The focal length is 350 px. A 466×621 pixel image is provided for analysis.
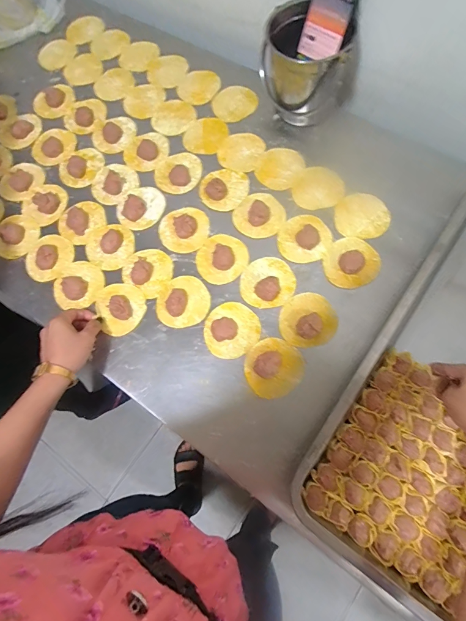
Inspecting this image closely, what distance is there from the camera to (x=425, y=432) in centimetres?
42.9

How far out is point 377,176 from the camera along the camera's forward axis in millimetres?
581

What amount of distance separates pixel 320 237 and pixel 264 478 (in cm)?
35.5

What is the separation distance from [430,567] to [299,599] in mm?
970

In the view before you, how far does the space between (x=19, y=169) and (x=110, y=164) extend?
0.562ft

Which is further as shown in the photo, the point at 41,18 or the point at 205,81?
the point at 41,18

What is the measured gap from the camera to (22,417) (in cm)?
39.8

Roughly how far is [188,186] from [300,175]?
0.192 m

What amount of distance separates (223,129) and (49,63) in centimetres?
41.2

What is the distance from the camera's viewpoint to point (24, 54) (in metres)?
0.746

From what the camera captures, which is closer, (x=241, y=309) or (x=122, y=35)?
(x=241, y=309)

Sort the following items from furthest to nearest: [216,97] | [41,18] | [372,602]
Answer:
[372,602] → [41,18] → [216,97]

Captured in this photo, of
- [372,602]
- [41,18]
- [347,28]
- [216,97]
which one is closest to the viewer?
[347,28]

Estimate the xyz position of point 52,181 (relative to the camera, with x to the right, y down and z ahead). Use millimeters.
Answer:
(-323, -232, 634)

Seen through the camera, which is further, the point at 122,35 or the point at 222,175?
the point at 122,35

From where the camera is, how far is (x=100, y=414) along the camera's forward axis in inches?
48.96

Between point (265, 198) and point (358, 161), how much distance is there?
0.180 m

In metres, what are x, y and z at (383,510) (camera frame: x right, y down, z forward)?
(0.173, 0.231, 0.410)

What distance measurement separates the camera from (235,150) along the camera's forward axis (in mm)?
614

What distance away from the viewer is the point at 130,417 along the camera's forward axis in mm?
1279

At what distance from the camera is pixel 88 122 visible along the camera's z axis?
664 millimetres

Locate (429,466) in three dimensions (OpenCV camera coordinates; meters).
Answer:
(0.232, 0.185, 0.418)

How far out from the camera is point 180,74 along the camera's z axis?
677mm
